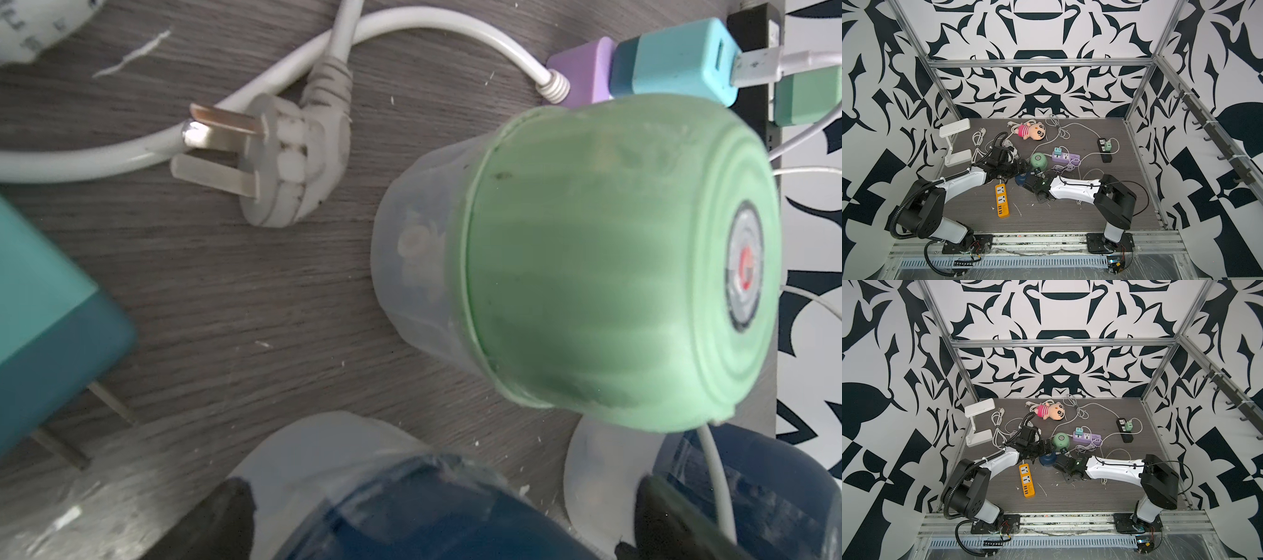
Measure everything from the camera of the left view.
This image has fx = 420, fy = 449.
Estimate the straight-line distance from the gripper tips to the white plug at 270,164. Answer: ~8.7 cm
